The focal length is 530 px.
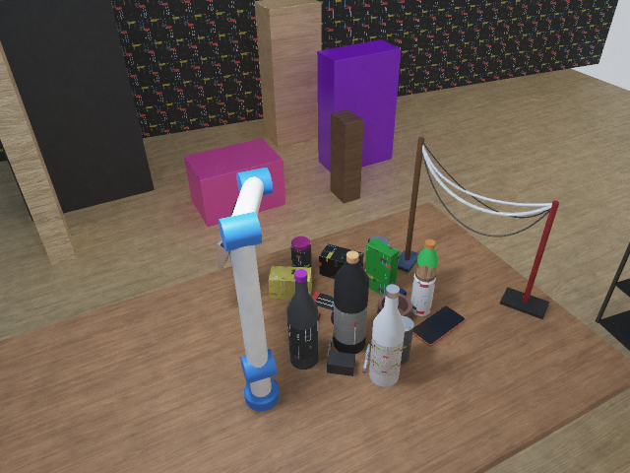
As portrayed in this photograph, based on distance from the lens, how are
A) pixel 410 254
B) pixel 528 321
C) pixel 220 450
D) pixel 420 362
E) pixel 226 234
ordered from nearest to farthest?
1. pixel 226 234
2. pixel 220 450
3. pixel 420 362
4. pixel 528 321
5. pixel 410 254

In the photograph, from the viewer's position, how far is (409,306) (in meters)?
1.495

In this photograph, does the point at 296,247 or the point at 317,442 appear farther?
the point at 296,247

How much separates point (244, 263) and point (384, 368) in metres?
0.478

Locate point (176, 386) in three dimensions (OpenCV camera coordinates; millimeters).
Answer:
(-353, 383, 1345)

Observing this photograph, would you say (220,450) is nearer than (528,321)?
Yes

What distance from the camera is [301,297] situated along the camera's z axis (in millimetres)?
1256

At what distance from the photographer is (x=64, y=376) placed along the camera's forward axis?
54.10 inches

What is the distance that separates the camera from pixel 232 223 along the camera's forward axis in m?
1.006

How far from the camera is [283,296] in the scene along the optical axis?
158.9 cm

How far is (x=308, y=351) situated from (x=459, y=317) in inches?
18.37

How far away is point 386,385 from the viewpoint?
1334 millimetres

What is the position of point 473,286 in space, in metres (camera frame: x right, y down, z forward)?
(0.492, 0.154, 1.631)

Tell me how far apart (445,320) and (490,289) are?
0.713 feet

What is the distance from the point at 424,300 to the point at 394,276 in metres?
0.123

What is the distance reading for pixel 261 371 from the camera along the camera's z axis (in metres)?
1.213

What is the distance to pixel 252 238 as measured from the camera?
1016 mm

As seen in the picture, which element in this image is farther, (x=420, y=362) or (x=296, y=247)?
(x=296, y=247)

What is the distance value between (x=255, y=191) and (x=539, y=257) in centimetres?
81.5

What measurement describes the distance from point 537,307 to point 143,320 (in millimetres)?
1148

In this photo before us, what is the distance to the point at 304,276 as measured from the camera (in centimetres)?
122.3

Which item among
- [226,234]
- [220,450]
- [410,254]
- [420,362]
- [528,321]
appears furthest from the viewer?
[410,254]

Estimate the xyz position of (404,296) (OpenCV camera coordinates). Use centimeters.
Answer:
(25.9, 17.3, 153.1)
